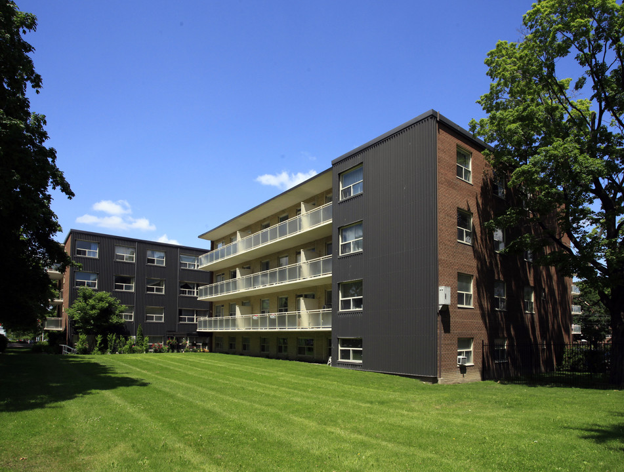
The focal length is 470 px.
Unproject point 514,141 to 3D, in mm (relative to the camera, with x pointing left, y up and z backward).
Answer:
(-8663, 4051, -20219)

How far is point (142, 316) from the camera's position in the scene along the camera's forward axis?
45750 millimetres

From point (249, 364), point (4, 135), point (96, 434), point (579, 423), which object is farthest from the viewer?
point (249, 364)

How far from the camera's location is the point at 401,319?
2031cm

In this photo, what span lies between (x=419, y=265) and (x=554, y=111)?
8614 mm

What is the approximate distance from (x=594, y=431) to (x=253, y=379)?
11.5 meters

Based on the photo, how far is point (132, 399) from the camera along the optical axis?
12359 millimetres

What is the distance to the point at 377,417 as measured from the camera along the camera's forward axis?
10.7m

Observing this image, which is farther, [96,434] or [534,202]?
[534,202]

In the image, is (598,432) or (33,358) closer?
(598,432)

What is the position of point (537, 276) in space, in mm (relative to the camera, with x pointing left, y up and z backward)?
(-12589, -2257, -26469)

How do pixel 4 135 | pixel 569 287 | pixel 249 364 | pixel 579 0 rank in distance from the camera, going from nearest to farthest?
pixel 4 135 → pixel 579 0 → pixel 249 364 → pixel 569 287

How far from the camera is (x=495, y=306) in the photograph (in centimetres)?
2275

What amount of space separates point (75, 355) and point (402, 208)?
2524 centimetres

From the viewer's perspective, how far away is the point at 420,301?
64.5ft

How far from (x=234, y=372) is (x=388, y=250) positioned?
8.68 m

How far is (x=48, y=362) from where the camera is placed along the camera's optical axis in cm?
2420

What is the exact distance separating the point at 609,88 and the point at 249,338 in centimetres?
2847

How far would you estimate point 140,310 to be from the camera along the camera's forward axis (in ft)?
150

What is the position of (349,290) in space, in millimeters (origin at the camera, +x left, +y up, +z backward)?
(-1872, -2743, -23688)

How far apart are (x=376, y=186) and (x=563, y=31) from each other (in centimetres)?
1006

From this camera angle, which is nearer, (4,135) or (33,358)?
(4,135)

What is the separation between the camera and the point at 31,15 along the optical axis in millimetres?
17156
